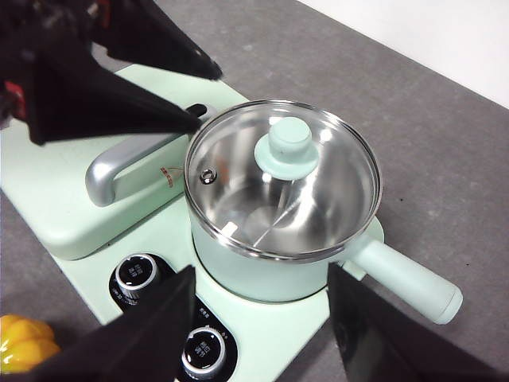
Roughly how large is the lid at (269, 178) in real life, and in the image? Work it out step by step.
Physical size ≈ 15.4 cm
Endpoints: (185, 173), (380, 186)
Size in the image = √((380 − 185)² + (186 − 173)²) = 195 px
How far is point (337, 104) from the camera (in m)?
0.568
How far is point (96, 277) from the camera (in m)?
0.313
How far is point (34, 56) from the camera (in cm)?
14.7
